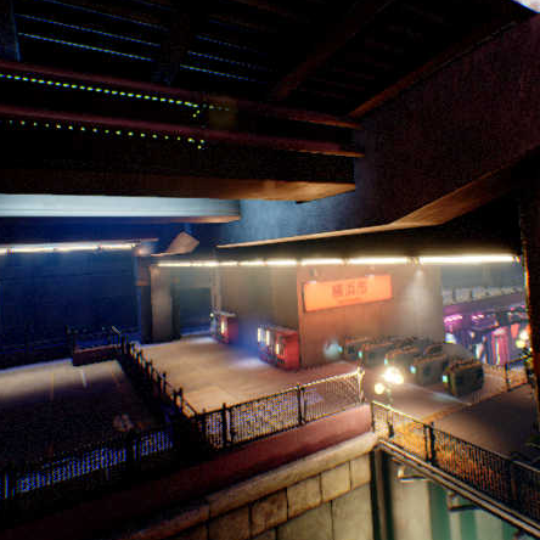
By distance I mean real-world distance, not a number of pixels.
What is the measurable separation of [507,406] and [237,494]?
10.8 metres

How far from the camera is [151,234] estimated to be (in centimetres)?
2176

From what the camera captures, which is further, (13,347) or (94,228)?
(13,347)

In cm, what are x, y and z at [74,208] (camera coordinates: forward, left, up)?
(1000, 486, 158)

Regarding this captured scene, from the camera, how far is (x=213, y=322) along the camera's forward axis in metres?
32.5

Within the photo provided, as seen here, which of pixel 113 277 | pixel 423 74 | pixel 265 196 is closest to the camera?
pixel 423 74

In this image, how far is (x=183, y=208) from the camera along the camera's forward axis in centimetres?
1124

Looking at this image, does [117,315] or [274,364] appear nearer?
[274,364]

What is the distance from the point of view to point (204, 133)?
217 inches

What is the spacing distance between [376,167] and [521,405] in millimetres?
13531

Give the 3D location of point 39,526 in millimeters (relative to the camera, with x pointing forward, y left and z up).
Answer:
(9650, 5028, -5559)

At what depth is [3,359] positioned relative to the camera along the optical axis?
27892mm

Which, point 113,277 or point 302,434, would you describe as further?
point 113,277

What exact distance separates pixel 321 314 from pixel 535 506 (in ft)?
45.8

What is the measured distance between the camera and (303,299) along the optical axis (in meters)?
22.0

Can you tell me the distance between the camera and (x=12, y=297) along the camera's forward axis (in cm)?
3813

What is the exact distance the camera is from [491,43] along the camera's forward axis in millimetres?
4601

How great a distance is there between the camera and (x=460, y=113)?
202 inches

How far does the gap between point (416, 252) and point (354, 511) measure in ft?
32.8

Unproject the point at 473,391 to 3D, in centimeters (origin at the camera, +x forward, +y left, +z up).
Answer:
(1696, -887, -518)

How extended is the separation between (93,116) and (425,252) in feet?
20.5

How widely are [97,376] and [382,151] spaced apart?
73.9 feet

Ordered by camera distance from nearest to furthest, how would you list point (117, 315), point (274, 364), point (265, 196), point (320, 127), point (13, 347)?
point (320, 127) < point (265, 196) < point (274, 364) < point (13, 347) < point (117, 315)
